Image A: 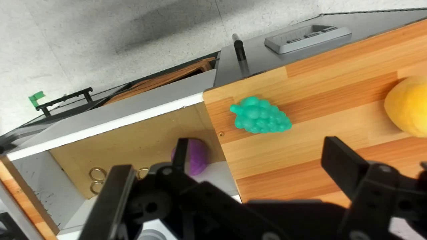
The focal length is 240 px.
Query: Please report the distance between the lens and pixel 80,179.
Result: Its depth is about 48.3 cm.
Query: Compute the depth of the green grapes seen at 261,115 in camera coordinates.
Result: Roughly 27.7 cm.
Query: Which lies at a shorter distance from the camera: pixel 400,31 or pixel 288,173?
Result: pixel 400,31
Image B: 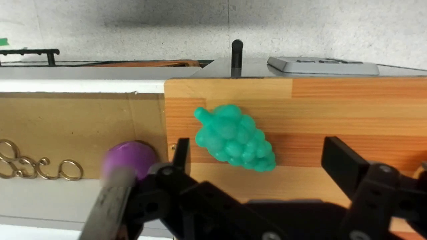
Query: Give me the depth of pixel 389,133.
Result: Its depth is about 20.3 cm.
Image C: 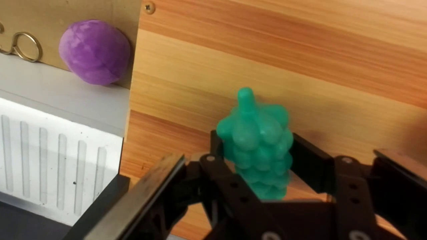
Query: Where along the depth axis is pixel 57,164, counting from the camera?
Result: 21.8 cm from the camera.
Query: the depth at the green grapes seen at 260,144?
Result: Estimated at 14.0 cm.
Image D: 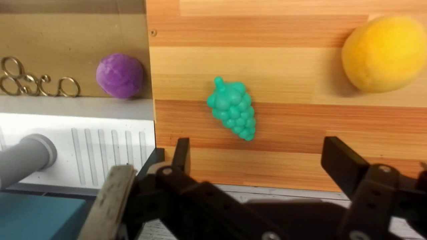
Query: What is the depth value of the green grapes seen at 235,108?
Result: Roughly 24.9 cm from the viewpoint.
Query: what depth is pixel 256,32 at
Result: Roughly 25.7 cm from the viewpoint.
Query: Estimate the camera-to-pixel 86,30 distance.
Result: The camera is 36.6 cm from pixel 86,30.
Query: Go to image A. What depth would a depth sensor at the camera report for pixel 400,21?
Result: Approximately 30.0 cm.
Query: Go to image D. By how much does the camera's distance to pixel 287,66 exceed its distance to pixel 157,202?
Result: 15.3 cm farther.
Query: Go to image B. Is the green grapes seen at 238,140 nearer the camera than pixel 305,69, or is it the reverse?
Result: The green grapes seen at 238,140, I think.
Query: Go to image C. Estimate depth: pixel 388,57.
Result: 14.9 cm from the camera.
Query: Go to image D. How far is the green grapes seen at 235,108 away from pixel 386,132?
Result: They're about 17.7 cm apart.
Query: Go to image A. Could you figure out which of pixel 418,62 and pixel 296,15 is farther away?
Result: Pixel 296,15 lies farther out.
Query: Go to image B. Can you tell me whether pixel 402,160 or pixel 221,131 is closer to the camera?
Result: The nearer one is pixel 221,131.
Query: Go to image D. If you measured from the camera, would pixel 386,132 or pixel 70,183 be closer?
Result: Pixel 386,132 is nearer.
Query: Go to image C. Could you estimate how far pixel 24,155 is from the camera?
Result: Maybe 22.2 cm.
